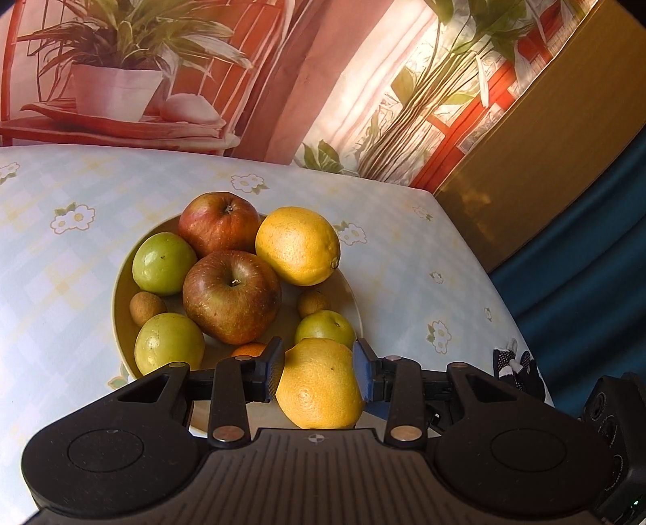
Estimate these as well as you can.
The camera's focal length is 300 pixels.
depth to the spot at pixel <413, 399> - 3 in
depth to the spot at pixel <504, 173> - 24 in
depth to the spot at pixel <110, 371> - 6 in
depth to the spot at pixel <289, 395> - 6 in
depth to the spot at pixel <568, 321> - 20 in
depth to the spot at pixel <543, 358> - 22 in
